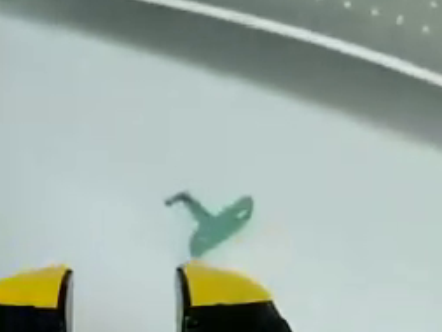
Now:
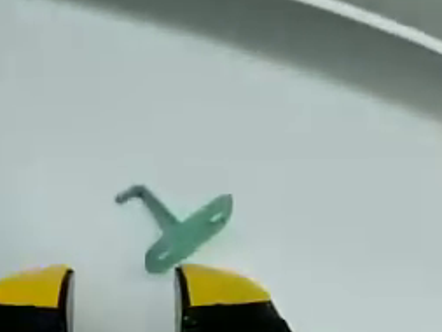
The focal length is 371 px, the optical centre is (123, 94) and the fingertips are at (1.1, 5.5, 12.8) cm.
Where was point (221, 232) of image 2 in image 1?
[243, 226]
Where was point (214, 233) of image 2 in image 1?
[237, 225]
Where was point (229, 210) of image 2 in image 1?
[251, 209]
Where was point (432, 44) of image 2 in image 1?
[427, 76]
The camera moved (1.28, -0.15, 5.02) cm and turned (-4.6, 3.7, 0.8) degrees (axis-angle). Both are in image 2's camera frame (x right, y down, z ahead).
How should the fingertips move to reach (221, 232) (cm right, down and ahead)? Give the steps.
Same point in image 1: (243, 226)
Lens distortion: too large to triangulate
Depth by eye ≈ 15.0 cm
Right of the camera ≈ 4.3 cm
Down from the camera ≈ 6.0 cm
Offset = (right, down, depth) − fingertips = (4.3, 6.0, 15.0) − (1.1, 5.5, 12.8) = (3.2, 0.5, 2.2) cm
Between the fingers? no
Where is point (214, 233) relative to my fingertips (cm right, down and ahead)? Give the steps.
Same point in image 1: (237, 225)
Lens distortion: too large to triangulate
Depth by eye ≈ 14.1 cm
Right of the camera ≈ 3.7 cm
Down from the camera ≈ 5.7 cm
Offset = (right, down, depth) − fingertips = (3.7, 5.7, 14.1) − (1.1, 5.5, 12.8) = (2.6, 0.2, 1.3) cm
Between the fingers? maybe
